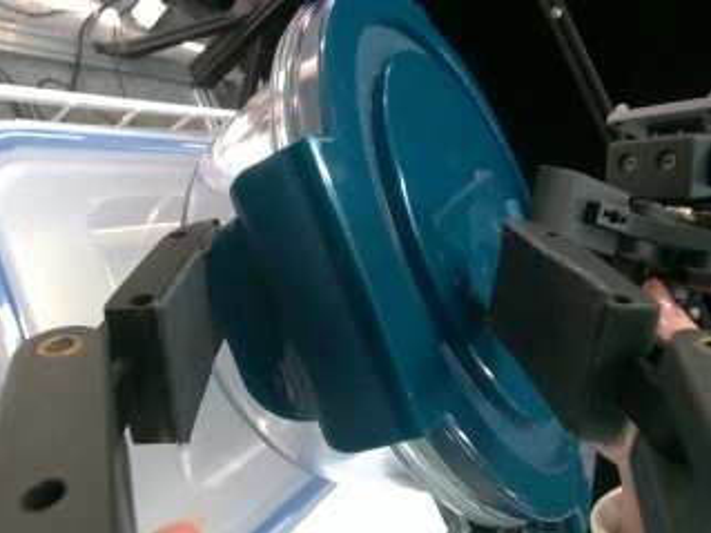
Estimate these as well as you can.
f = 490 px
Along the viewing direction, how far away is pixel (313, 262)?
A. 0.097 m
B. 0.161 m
A.
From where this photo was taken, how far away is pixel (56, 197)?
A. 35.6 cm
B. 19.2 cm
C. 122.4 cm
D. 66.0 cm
A.
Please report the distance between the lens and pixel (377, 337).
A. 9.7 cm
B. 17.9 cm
A.
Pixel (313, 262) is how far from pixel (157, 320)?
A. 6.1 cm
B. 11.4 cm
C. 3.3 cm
C.
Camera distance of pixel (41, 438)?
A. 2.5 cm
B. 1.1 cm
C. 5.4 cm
C.
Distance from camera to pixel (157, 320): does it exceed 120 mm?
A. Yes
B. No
B.
